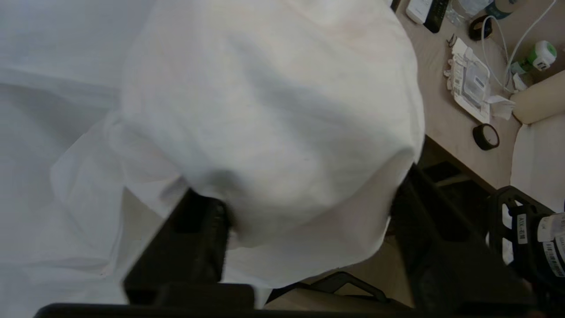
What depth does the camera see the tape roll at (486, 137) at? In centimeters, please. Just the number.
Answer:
58.1
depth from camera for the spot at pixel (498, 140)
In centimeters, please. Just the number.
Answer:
59.5
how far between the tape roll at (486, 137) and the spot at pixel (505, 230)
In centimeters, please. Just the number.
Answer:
29.4
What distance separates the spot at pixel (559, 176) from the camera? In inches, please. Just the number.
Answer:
22.8
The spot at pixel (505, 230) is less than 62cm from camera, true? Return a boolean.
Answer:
True
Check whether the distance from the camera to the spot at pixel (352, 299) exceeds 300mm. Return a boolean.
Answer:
True
